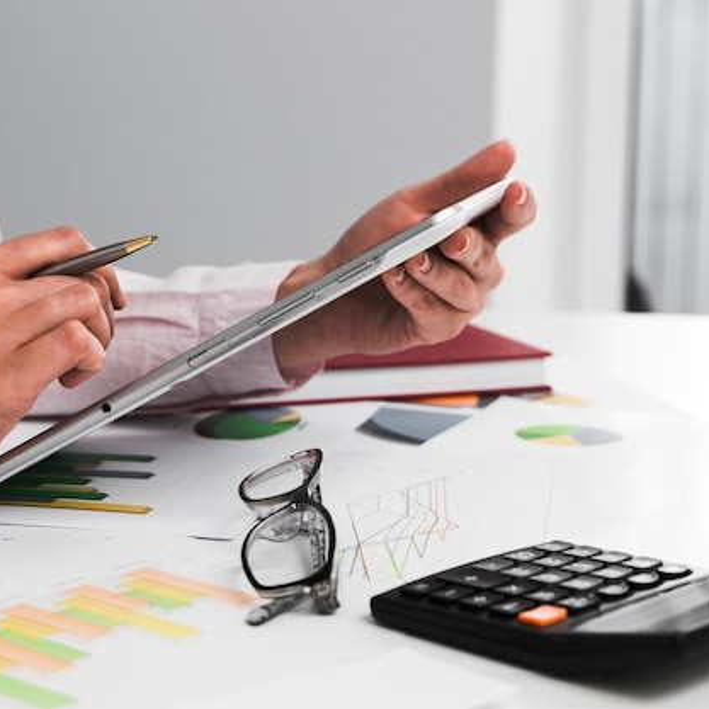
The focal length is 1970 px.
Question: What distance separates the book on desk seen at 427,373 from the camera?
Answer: ~1.041 metres

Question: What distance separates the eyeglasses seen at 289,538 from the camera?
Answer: ~0.725 metres

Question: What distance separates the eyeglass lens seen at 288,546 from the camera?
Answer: ~0.722 metres

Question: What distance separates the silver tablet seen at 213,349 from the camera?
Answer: ~0.789 metres

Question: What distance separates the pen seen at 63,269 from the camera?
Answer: ~0.800 metres

